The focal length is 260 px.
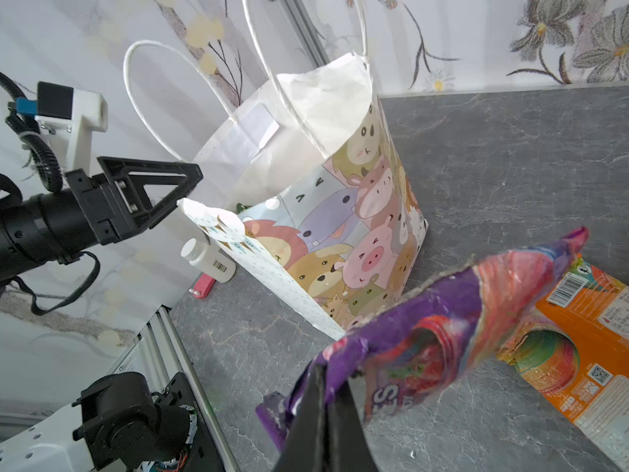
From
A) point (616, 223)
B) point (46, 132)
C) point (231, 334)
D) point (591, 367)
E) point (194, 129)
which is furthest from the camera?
point (194, 129)

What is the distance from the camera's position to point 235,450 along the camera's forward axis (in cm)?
38.4

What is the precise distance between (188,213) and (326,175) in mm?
145

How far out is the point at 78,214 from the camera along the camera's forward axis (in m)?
0.257

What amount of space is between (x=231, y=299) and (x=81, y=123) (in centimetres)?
37.2

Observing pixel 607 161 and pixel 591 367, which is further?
pixel 607 161

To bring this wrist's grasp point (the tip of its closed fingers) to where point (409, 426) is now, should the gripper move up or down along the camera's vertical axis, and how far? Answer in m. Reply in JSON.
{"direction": "down", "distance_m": 0.144}

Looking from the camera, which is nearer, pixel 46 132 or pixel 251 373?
pixel 46 132

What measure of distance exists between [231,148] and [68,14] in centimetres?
40.9

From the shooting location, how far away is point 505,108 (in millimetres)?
442

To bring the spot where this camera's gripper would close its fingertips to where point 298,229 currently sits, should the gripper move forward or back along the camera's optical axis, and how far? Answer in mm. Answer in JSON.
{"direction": "forward", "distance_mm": 91}

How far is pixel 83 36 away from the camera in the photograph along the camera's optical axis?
46.7 centimetres

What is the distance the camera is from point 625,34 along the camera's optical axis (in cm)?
34.4

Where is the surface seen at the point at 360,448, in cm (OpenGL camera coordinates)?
(1.1, -4.7, -6.5)

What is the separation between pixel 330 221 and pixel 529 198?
0.316 m

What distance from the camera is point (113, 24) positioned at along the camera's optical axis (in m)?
0.484

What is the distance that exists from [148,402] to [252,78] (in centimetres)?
64.1

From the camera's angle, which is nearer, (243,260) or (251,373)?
(243,260)

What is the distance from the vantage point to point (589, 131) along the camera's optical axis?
346 mm

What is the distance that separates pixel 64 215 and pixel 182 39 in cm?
47.1

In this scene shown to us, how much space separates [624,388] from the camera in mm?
202

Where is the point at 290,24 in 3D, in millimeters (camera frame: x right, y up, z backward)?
(-61, 506, -667)

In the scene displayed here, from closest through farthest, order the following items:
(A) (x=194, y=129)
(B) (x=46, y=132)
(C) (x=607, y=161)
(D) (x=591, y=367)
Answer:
(D) (x=591, y=367), (B) (x=46, y=132), (C) (x=607, y=161), (A) (x=194, y=129)

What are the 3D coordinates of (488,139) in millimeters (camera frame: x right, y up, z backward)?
(290, 152, -429)

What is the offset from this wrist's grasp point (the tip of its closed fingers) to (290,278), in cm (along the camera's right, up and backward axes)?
(-2.2, 1.6, -12.4)

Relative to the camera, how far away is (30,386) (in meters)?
0.565

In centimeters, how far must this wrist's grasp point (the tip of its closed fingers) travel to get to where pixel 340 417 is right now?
2.4
